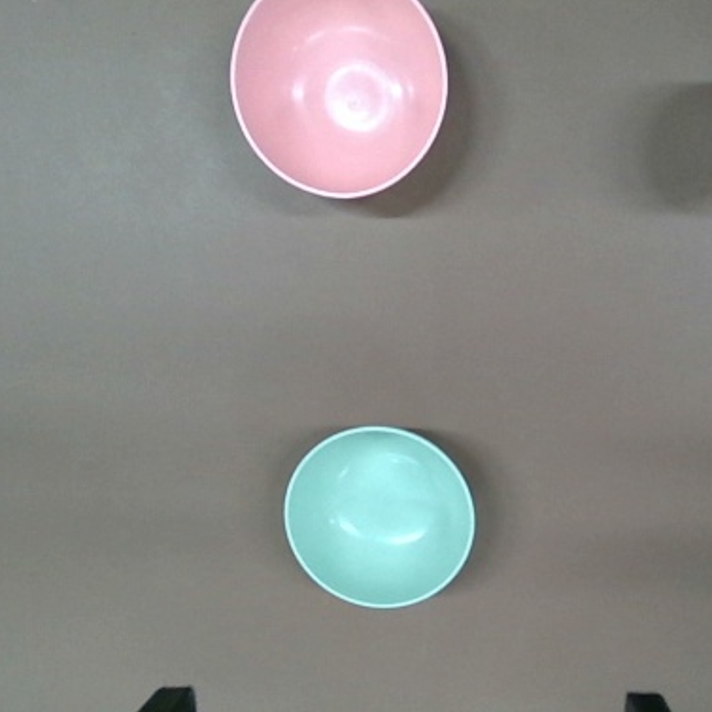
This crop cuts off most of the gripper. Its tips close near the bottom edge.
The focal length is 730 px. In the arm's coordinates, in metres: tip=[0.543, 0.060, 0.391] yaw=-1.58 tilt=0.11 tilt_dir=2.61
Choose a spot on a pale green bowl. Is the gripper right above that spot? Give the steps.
Pale green bowl: at (378, 507)
Spot straight below the gripper: (475, 410)
Gap right in the image ≈ -0.075 m
Gap up in the image ≈ -0.076 m
Image right, in the arm's axes = (cos(yaw), sin(yaw)) = (cos(-1.58), sin(-1.58)) = (-0.009, -1.000)
Image up, in the arm's axes = (-sin(yaw), cos(yaw)) = (1.000, -0.009)
Move = gap right × image right + gap up × image up = -0.075 × (-0.009, -1.000) + (-0.076) × (1.000, -0.009) = (-0.075, 0.076) m
Goal = tip + move = (0.543, 0.060) + (-0.075, 0.076) = (0.468, 0.136) m
Length of the move = √((-0.075)² + 0.076²) = 0.107 m
Lined up (within 0.02 m)? 0.107 ≥ 0.02, so no
